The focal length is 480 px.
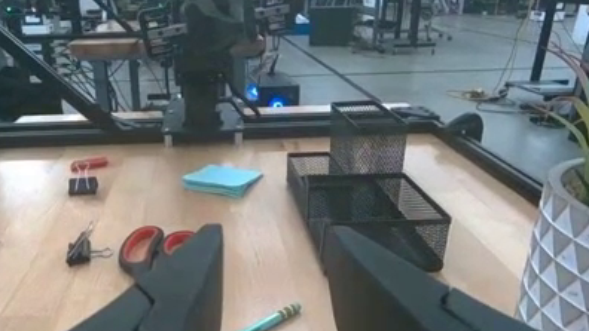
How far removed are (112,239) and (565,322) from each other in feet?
1.20

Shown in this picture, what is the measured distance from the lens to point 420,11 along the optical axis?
4521 millimetres

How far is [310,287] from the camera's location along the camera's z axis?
0.40 metres

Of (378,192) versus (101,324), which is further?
(378,192)

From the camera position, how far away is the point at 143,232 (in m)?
0.44

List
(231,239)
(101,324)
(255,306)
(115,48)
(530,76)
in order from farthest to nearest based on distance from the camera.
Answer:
(530,76)
(115,48)
(231,239)
(255,306)
(101,324)

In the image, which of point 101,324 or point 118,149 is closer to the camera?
point 101,324

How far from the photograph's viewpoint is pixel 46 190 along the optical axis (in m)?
0.54

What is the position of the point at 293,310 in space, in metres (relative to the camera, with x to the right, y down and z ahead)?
(-0.001, 0.109, 0.361)

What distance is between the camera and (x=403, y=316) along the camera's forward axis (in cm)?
7.2

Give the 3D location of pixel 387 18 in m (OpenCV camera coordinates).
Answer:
(0.825, -1.333, 4.544)

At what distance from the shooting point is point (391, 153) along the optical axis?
539mm

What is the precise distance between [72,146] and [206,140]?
0.659ft

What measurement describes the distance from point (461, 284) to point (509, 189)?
8.59 inches

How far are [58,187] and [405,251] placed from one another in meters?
0.40

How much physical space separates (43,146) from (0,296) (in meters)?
0.38

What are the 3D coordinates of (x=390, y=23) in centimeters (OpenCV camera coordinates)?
(85.1, -129.2, 454.6)

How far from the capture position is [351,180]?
1.725 feet

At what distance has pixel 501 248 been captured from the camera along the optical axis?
467mm

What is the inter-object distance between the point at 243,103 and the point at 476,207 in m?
0.41

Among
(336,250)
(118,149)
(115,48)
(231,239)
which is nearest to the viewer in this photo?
(336,250)

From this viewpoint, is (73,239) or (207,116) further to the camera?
(207,116)

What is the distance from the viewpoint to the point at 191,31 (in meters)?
0.56
